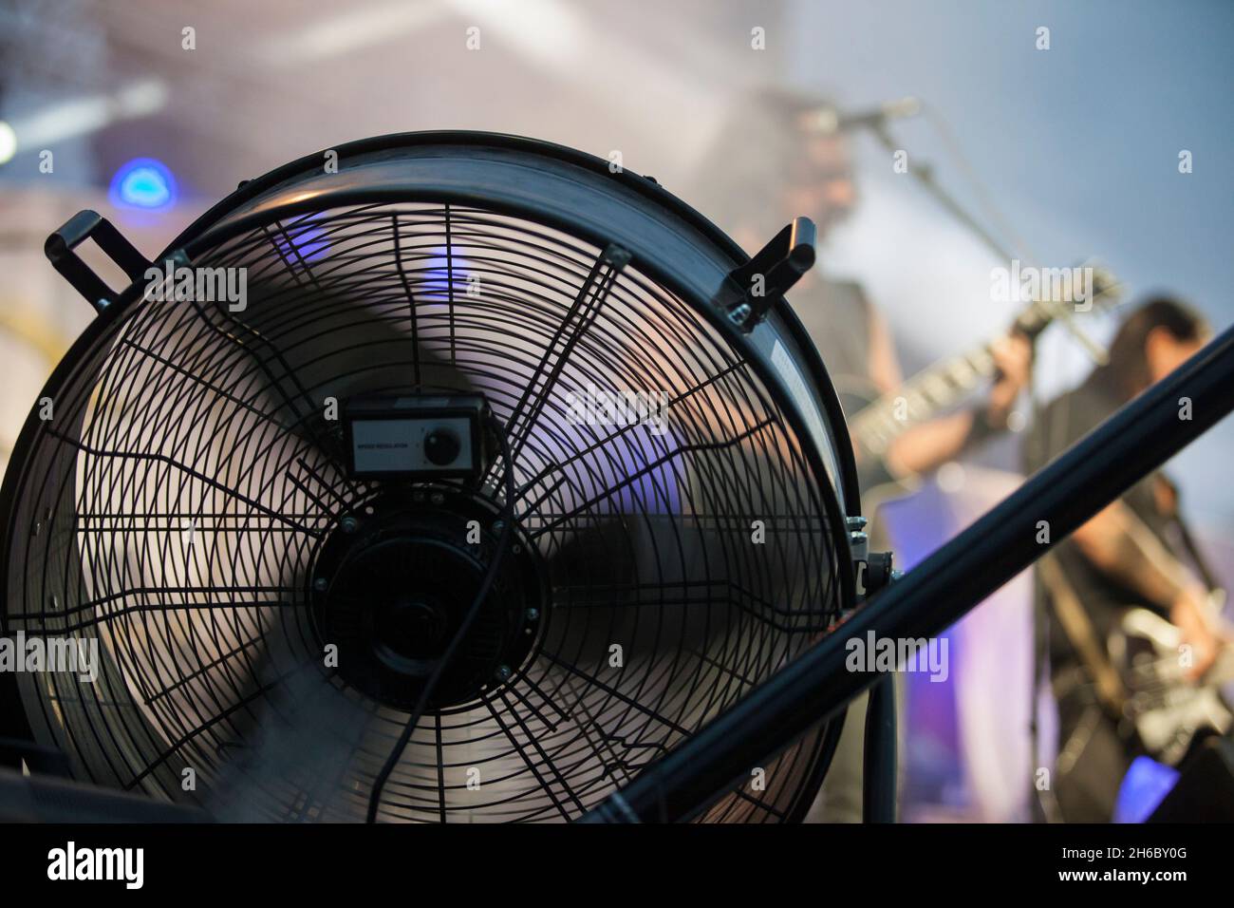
[request] Let me know the depth of the fan motor housing.
[reply] 1.18 m
[request] Which sits in front relative to the camera, the blurred musician at (838, 321) or the black power cable?
[reply] the black power cable
[request] What is the depth value of the dark trousers at (1089, 759)?
[reply] 2.25 m
[request] Tell me the distance between the camera and the guitar neck at (921, 399).
[reply] 2.31 m
[request] Can you tell how far the electric guitar at (941, 391) is from the camera?
[reply] 2.30 m
